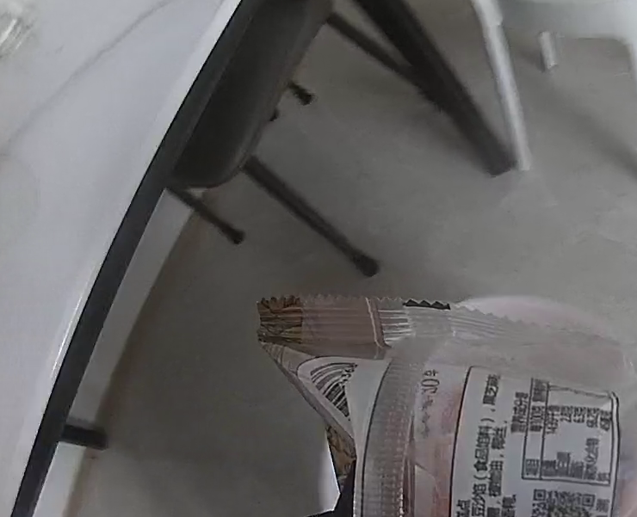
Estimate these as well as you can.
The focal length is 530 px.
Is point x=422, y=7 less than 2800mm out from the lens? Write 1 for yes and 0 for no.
1
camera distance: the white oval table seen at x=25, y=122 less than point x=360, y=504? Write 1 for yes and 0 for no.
0
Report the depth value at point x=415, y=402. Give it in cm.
8.4cm.
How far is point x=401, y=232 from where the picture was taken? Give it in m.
1.093m.
